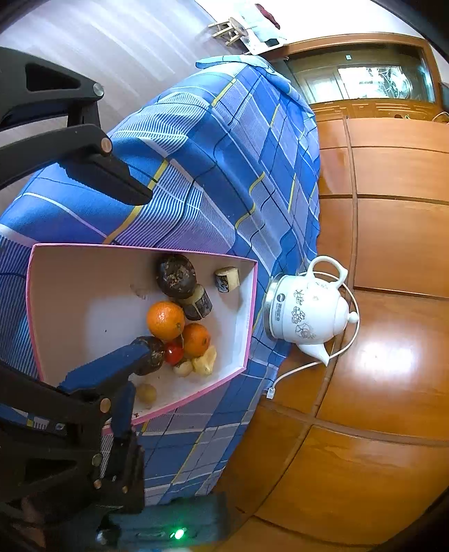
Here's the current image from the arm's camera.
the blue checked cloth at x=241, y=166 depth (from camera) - 321 mm
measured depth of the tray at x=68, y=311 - 158 mm
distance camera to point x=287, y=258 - 495 mm
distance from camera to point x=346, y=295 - 521 mm
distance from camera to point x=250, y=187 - 352 mm
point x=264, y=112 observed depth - 392 mm
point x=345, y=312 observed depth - 365 mm
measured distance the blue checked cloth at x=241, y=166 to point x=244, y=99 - 185 mm
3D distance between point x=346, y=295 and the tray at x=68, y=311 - 639 mm
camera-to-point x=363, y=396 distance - 361 mm
